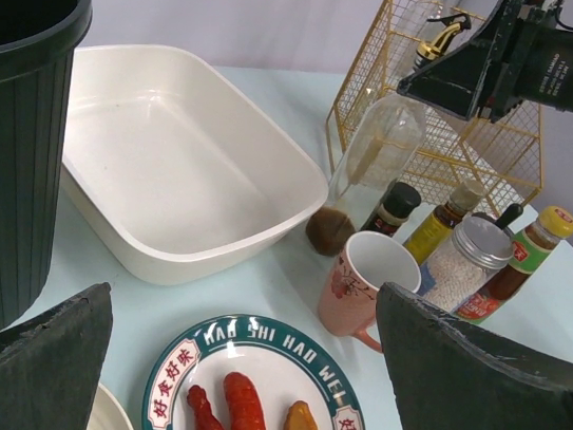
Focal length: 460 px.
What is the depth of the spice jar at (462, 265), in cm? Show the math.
Physical span: about 5.6 cm
Endpoints: (441, 244), (482, 285)
Span in pixels = sqrt((482 - 441)^2 + (285 - 244)^2) = 58 px
Distance from the camera = focal length * physical span / span in pixels = 460 * 5.6 / 58 = 44.4 cm
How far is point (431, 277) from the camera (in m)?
0.479
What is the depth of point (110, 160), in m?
0.576
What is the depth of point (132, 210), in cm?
53.0
